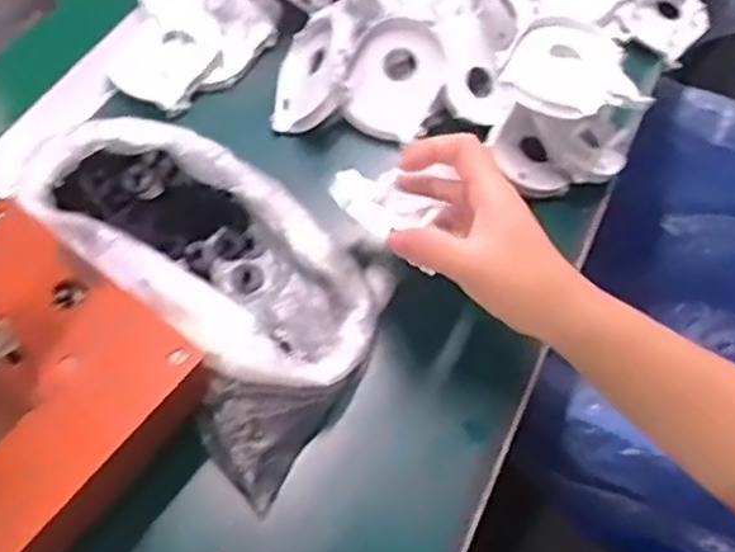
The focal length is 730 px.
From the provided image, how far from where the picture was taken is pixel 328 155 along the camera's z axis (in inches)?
20.66

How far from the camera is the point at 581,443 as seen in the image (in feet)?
1.966

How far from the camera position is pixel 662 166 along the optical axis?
2.763 feet

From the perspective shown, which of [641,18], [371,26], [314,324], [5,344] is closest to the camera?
[5,344]

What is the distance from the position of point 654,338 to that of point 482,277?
9.4 centimetres

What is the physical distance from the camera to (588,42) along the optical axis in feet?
1.573

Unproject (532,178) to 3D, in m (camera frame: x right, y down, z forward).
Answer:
(0.111, -0.066, 0.496)

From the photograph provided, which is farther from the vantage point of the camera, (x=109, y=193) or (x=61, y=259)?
(x=109, y=193)

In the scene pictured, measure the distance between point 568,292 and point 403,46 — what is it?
0.221 meters

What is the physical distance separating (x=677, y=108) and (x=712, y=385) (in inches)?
18.79

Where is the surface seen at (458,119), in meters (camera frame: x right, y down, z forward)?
(0.064, -0.111, 0.519)

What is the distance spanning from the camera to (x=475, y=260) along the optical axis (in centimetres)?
38.3

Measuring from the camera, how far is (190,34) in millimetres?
518

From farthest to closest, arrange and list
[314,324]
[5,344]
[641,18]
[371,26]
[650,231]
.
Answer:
1. [650,231]
2. [641,18]
3. [371,26]
4. [314,324]
5. [5,344]

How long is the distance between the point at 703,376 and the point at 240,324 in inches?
9.43

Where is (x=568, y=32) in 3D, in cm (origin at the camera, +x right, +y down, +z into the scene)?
(13.3, -16.1, 48.2)

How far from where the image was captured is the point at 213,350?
38.0 centimetres

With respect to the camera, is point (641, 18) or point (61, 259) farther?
point (641, 18)

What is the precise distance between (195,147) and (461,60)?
0.672ft

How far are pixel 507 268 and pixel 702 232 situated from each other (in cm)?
60.5

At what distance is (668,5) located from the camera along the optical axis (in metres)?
0.604

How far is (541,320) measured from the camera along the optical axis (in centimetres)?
39.2

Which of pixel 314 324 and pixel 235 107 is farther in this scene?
pixel 235 107
